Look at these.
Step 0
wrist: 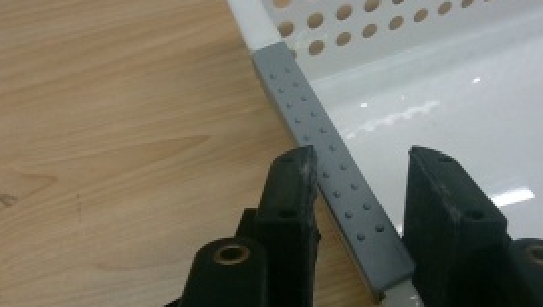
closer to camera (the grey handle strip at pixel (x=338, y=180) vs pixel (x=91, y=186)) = The grey handle strip at pixel (x=338, y=180)
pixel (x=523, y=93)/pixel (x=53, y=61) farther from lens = Pixel (x=53, y=61)
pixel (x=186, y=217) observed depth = 19.4 cm
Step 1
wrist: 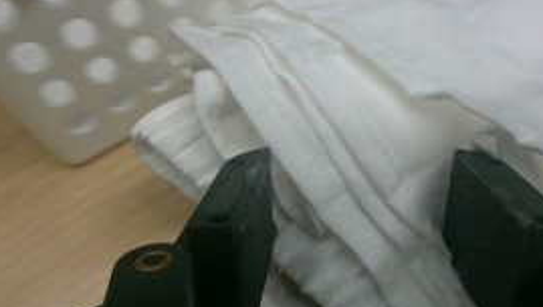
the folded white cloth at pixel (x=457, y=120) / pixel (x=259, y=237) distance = 6.3 cm
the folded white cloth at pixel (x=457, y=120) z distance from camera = 11.2 cm
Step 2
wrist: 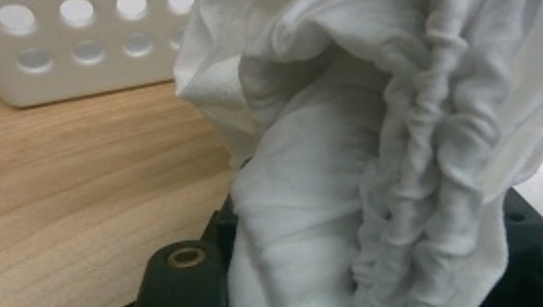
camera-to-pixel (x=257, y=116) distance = 9.5 cm
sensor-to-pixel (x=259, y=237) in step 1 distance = 8.8 cm
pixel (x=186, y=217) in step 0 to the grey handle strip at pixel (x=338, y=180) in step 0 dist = 11.2 cm
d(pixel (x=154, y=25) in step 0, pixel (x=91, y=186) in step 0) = 11.2 cm
